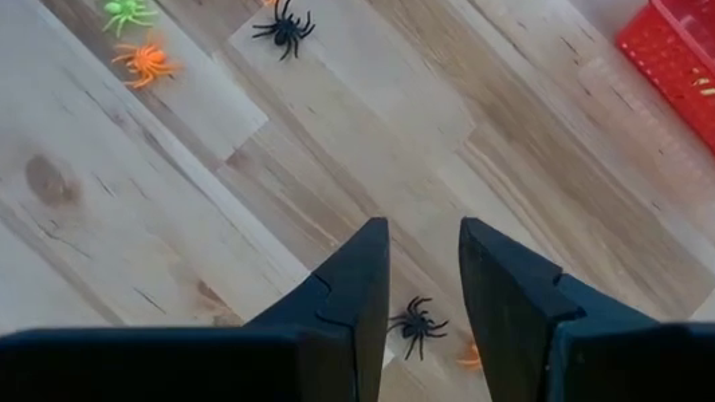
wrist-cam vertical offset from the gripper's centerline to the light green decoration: Up: 5.2 centimetres
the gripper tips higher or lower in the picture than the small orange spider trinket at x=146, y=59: Lower
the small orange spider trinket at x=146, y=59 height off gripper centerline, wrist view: Up: 2.5 centimetres
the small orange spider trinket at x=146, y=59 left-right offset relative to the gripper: Left: 14.8 centimetres
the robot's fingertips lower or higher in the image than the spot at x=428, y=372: Higher
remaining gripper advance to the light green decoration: 16.4 centimetres
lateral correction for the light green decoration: Left: 16.0 centimetres
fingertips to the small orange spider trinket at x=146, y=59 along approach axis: 15.2 centimetres
